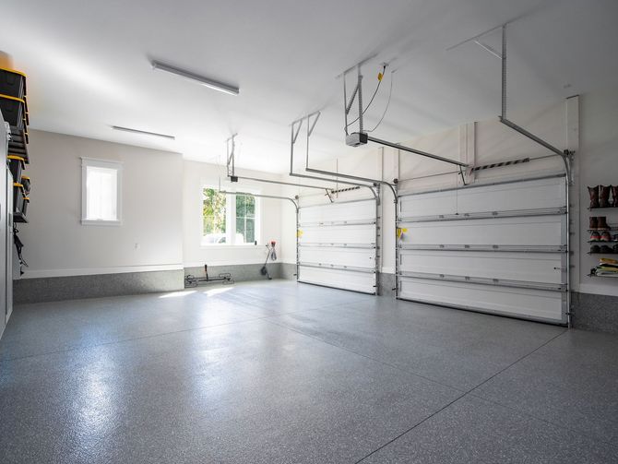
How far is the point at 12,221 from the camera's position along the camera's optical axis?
177 inches

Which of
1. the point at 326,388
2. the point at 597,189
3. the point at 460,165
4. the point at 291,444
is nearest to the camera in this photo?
the point at 291,444

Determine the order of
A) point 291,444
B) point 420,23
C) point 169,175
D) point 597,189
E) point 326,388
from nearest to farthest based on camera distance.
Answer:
point 291,444, point 326,388, point 420,23, point 597,189, point 169,175

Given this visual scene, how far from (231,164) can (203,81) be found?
4696 mm

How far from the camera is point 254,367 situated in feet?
9.98

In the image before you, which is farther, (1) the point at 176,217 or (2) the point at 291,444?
(1) the point at 176,217

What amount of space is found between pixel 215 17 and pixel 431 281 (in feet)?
18.1

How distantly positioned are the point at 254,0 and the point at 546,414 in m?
4.07

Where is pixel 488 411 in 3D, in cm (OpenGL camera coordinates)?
(128, -129, -231)

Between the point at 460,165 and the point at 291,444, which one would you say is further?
the point at 460,165

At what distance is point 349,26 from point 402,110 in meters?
2.33

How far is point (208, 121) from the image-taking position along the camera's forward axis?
228 inches

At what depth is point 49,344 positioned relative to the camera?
3543 millimetres

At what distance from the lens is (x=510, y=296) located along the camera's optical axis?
5314mm

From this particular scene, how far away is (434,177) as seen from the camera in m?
6.47

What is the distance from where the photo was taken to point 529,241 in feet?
16.9

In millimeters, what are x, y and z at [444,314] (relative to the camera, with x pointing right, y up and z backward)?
(2303, -1414, -5546)

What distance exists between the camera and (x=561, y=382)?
2.85 metres

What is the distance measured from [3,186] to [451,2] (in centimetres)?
470

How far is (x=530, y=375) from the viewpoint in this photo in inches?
117

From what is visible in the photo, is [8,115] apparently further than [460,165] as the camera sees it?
No

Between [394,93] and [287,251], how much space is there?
6.30 m

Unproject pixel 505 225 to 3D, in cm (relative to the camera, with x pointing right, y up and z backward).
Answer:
(323, 9, -544)
